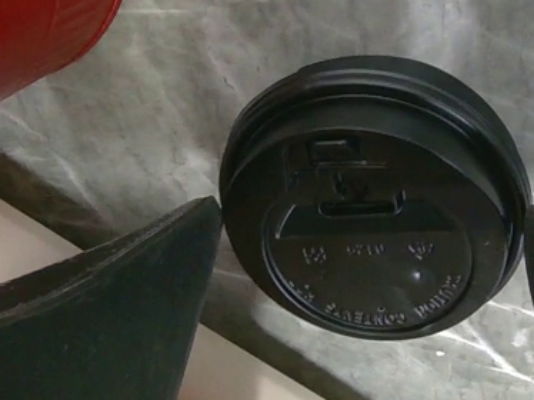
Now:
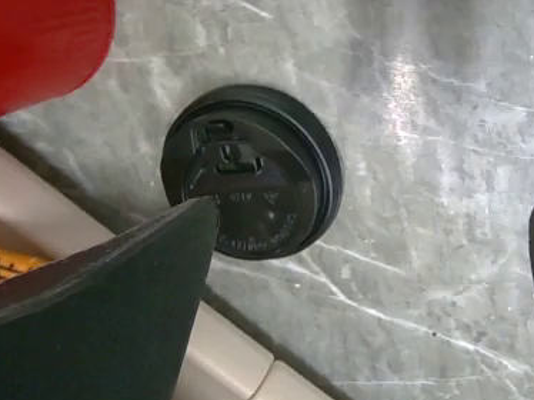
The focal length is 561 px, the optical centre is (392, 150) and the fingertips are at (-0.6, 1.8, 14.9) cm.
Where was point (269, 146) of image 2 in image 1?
[420, 171]
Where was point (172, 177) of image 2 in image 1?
[242, 224]
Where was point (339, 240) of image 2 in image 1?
[517, 297]
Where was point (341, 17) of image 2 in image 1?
out of view
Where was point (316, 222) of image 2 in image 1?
[496, 286]
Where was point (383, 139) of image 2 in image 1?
out of view
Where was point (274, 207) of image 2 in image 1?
[424, 265]
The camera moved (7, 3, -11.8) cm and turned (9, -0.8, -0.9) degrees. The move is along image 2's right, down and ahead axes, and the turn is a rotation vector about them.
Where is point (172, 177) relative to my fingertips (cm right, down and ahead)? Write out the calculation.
Same point in image 1: (242, 224)
Lens distortion: small
With the camera's turn undone = (242, 224) rotated by (-9, 0.8, 0.9) degrees = (244, 313)
Parallax in y = 313 - 177 = 136 px
Pixels from centre = 313 - 150 = 163 px
Depth = (focal length * move down - pixels from centre * move ahead) / parallax = (561 * 3 - 163 * (-11.8)) / 136 = (1683 - (-1923.4)) / 136 = 3606.4 / 136 = 26.5 cm
Right of the camera = (x - centre x) * depth / focal length = (172 - 392) * 26.5 / 561 = -10.4 cm
Down from the camera = (y - centre y) * depth / focal length = (177 - 150) * 26.5 / 561 = 1.3 cm
Offset = (right, down, depth) - fingertips = (-10.4, 1.3, 26.5) - (-0.6, 1.8, 14.9) = (-9.8, -0.5, 11.6) cm
If I closed now, would that point be between the fingertips? no
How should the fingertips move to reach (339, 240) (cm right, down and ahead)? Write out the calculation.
Same point in image 1: (517, 297)
Lens distortion: small
With the camera's turn undone = (517, 297) rotated by (-9, 0.8, 0.9) degrees = (529, 399)
Parallax in x = 529 - 339 = 190 px
Pixels from centre = 529 - 392 = 137 px
Depth = (focal length * move right - pixels from centre * move ahead) / parallax = (561 * 7 - 137 * (-11.8)) / 190 = (3927 - (-1616.6)) / 190 = 5543.6 / 190 = 29.2 cm
Right of the camera = (x - centre x) * depth / focal length = (339 - 392) * 29.2 / 561 = -2.8 cm
Down from the camera = (y - centre y) * depth / focal length = (240 - 150) * 29.2 / 561 = 4.7 cm
Offset = (right, down, depth) - fingertips = (-2.8, 4.7, 29.2) - (-0.6, 1.8, 14.9) = (-2.2, 2.9, 14.3) cm
If I closed now, would that point be between the fingertips? no
